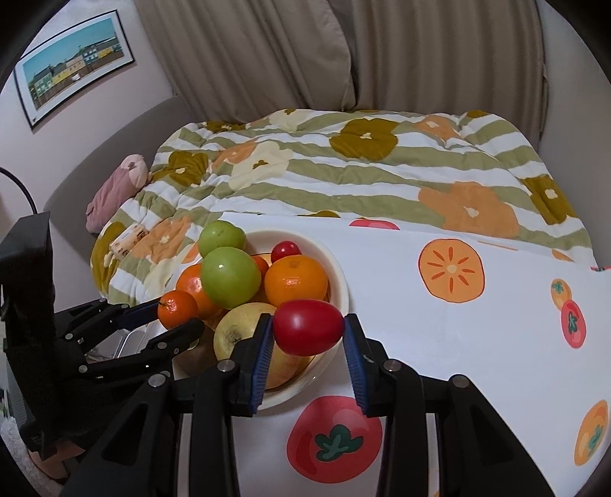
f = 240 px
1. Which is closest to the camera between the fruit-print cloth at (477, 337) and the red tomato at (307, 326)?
the red tomato
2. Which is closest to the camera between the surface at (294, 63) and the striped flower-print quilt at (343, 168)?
the striped flower-print quilt at (343, 168)
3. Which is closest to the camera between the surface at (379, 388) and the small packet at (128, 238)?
the surface at (379, 388)
